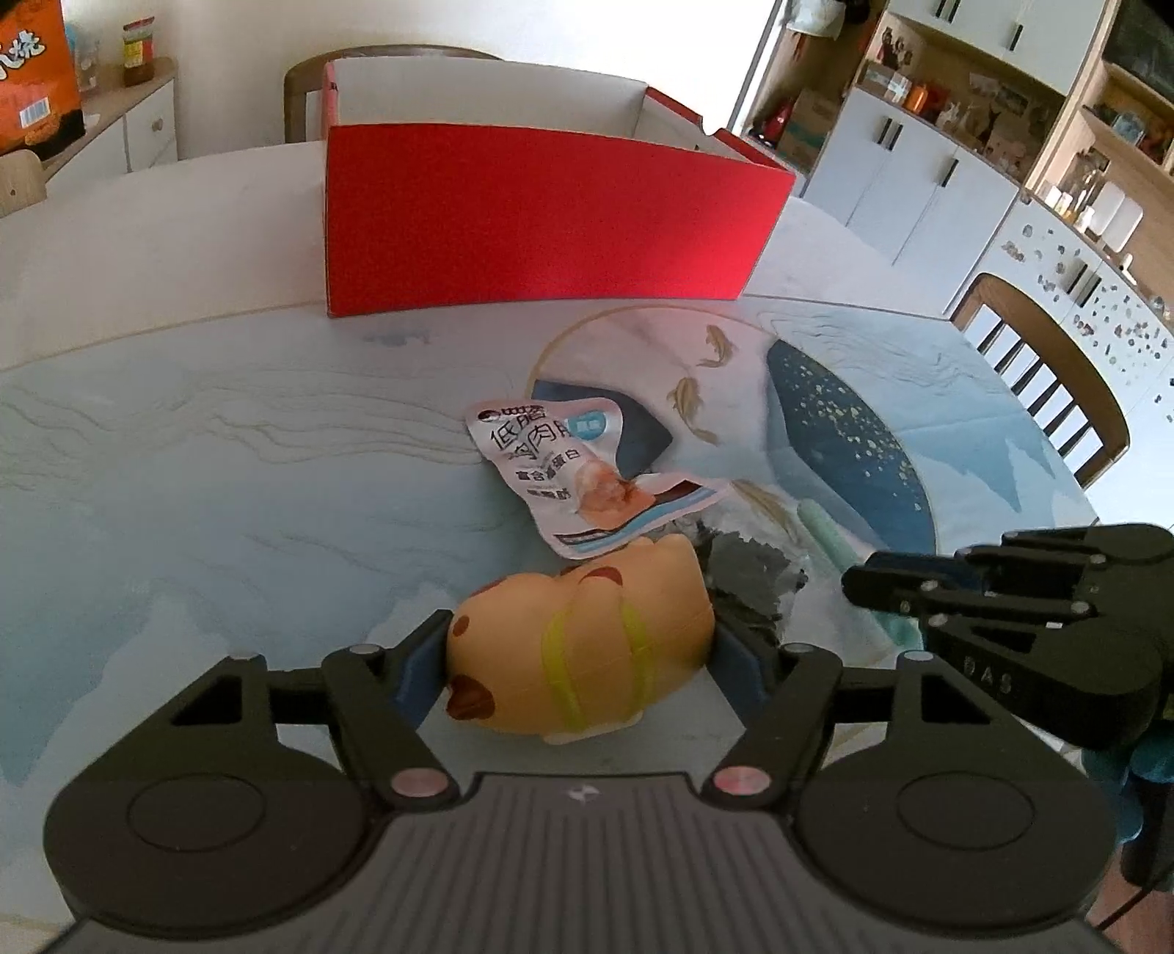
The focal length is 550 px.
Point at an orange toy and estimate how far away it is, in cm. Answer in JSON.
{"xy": [580, 644], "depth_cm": 11.9}
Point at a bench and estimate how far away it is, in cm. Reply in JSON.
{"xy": [221, 500], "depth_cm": 18.5}
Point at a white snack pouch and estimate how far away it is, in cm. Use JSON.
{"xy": [580, 469], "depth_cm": 20.8}
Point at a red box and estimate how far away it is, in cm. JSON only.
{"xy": [544, 213], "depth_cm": 26.0}
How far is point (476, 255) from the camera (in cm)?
26.8
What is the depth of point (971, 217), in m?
1.540
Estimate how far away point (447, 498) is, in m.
0.213
